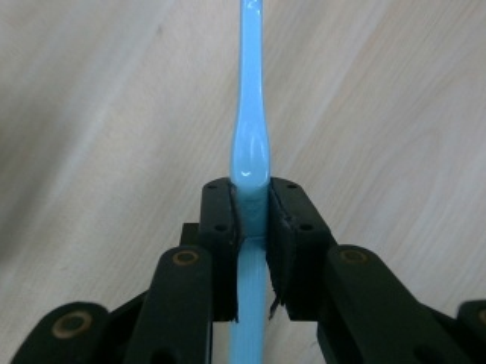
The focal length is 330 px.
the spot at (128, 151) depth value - 141 millimetres
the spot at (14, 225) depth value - 138 millimetres
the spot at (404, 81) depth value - 149 millimetres
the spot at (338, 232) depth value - 150 millimetres
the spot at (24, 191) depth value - 138 millimetres
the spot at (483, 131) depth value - 153 millimetres
